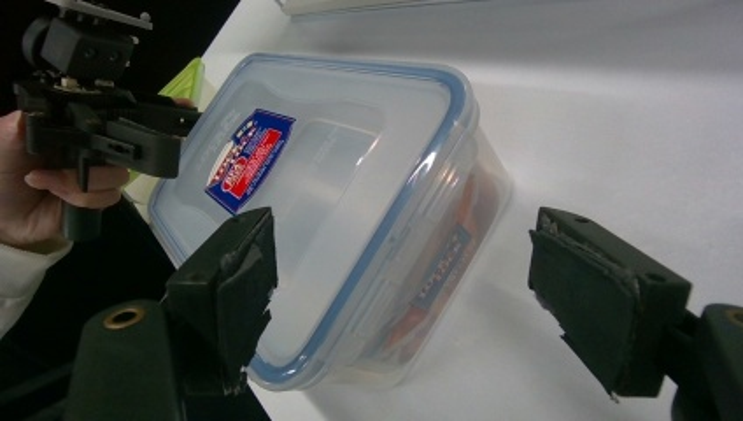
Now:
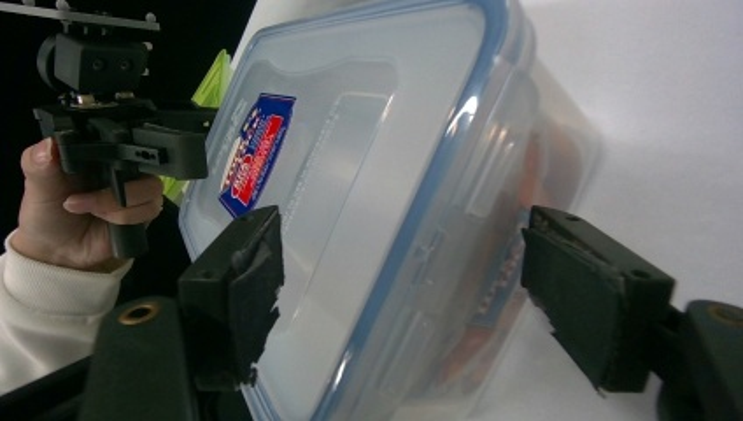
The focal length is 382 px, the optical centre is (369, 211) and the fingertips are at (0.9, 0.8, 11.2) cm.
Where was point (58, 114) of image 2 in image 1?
[34, 94]
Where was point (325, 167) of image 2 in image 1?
[319, 177]
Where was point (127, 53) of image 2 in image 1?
[118, 46]
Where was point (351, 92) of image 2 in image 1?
[346, 125]
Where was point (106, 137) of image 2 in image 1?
[79, 125]
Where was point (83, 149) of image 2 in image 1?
[51, 133]
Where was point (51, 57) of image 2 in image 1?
[41, 36]
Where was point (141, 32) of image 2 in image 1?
[132, 28]
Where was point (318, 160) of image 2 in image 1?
[314, 171]
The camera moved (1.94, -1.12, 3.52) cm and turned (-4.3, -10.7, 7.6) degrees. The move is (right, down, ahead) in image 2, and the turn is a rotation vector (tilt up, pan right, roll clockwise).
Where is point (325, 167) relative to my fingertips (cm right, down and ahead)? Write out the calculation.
Match in image 1: (319, 177)
Lens distortion: small
With the camera's turn undone = (319, 177) rotated by (4.3, 10.7, -7.6) degrees = (384, 150)
Shift in x = 384 - 325 = 59 px
Pixels from centre = 384 - 369 = 15 px
Depth = (focal length * move right - pixels from centre * move ahead) / shift = (382 * 1.94 - 15 * 3.52) / 59 = (741.08 - 52.8) / 59 = 688.28 / 59 = 11.7 cm
Right of the camera = (x - centre x) * depth / focal length = (325 - 369) * 11.7 / 382 = -1.3 cm
Down from the camera = (y - centre y) * depth / focal length = (167 - 211) * 11.7 / 382 = -1.3 cm
From the fingertips = (right, down, depth) - fingertips = (-1.3, -1.3, 11.7) - (0.9, 0.8, 11.2) = (-2.2, -2.1, 0.5) cm
Is that point where the fingertips would close? no
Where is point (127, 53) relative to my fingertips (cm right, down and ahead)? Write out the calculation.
Match in image 1: (118, 46)
Lens distortion: small
With the camera's turn undone = (118, 46) rotated by (4.3, 10.7, -7.6) degrees = (185, 58)
Shift in x = 185 - 127 = 58 px
Pixels from centre = 185 - 369 = -184 px
Depth = (focal length * move right - pixels from centre * move ahead) / shift = (382 * 1.94 - (-184) * 3.52) / 58 = (741.08 - (-647.68)) / 58 = 1388.76 / 58 = 23.9 cm
Right of the camera ≈ -15.4 cm
Down from the camera ≈ -10.1 cm
From the fingertips = (right, down, depth) - fingertips = (-15.4, -10.1, 23.9) - (0.9, 0.8, 11.2) = (-16.3, -10.9, 12.7) cm
Is that point where the fingertips would close? no
